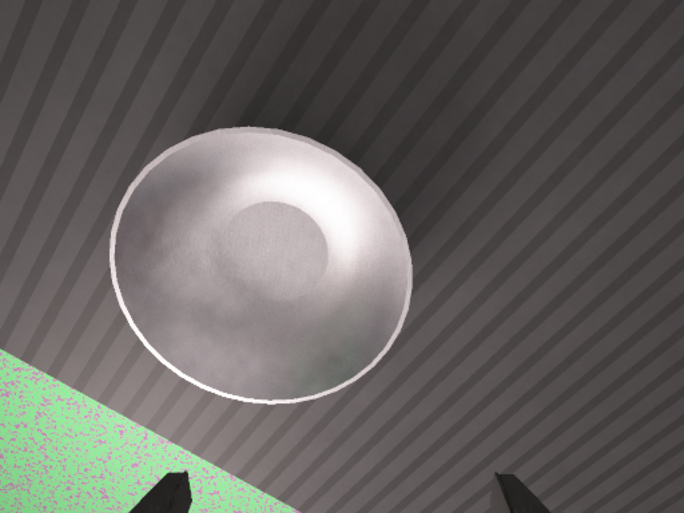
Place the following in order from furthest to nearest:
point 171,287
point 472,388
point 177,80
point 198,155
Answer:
1. point 472,388
2. point 171,287
3. point 177,80
4. point 198,155

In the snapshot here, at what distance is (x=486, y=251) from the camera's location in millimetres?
312

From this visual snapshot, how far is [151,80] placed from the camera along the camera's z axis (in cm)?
27.6

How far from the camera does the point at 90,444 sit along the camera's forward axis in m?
1.271

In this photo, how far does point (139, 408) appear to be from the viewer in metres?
0.377

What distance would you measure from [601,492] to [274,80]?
0.445 m

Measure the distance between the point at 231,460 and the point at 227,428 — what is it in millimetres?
37

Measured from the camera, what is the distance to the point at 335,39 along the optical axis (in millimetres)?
264

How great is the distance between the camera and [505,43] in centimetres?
26.2

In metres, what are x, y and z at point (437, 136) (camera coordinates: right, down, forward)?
(0.062, -0.078, 0.284)

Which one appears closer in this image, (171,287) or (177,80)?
(177,80)

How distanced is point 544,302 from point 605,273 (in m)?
0.047

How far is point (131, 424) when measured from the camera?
4.059 ft

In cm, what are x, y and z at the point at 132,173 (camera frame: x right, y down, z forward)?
(-14.4, -5.7, 29.9)

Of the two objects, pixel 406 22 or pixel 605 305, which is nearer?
pixel 406 22

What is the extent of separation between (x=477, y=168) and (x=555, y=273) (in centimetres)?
9.9

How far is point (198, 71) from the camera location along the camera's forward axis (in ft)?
0.897
